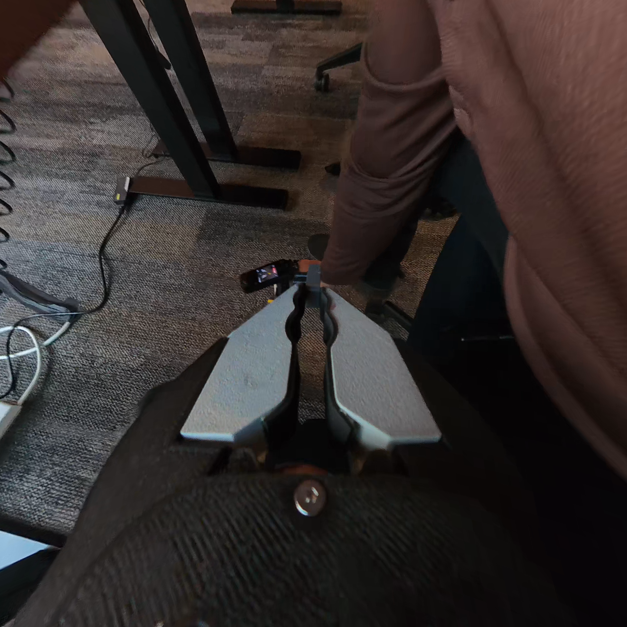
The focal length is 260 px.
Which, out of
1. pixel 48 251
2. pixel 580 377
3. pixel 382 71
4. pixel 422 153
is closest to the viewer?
pixel 580 377

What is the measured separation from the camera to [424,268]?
31.19 inches

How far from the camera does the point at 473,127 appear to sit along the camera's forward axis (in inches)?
5.65

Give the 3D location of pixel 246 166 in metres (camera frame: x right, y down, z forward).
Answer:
(-0.252, -0.548, 0.982)

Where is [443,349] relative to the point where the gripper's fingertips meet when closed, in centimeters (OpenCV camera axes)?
(13.4, 5.2, 11.9)

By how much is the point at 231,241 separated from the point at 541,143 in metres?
0.859

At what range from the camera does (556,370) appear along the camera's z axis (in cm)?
12.3

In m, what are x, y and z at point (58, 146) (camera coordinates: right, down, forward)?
(-1.035, -0.676, 1.067)

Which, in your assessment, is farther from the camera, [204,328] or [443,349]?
[204,328]

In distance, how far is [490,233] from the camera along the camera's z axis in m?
0.231

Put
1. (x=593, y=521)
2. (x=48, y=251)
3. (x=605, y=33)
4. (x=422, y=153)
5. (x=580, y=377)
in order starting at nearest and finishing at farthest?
(x=605, y=33) < (x=580, y=377) < (x=593, y=521) < (x=422, y=153) < (x=48, y=251)

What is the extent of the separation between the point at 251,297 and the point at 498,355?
2.283ft

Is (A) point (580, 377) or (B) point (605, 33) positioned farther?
(A) point (580, 377)

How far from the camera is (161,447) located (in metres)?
0.062

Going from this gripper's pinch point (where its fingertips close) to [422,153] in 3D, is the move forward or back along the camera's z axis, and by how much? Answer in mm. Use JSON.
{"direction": "forward", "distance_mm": 154}

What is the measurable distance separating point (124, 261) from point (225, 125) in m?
0.558

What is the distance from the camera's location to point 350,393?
75 millimetres

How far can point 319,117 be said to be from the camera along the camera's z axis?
3.463 feet

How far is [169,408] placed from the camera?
0.231 ft

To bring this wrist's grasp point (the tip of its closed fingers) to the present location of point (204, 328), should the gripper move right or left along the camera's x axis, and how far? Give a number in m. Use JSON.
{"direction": "left", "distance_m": 0.312}

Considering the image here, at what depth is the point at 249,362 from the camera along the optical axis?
0.279 feet

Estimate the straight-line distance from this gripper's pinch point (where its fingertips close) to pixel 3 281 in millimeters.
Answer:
1198

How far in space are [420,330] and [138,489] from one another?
0.336 metres

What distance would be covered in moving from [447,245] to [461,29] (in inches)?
8.08

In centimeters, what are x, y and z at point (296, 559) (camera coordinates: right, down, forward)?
(-0.3, 4.0, 4.3)

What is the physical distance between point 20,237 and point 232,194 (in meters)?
0.746

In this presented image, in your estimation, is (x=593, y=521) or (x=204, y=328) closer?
(x=593, y=521)
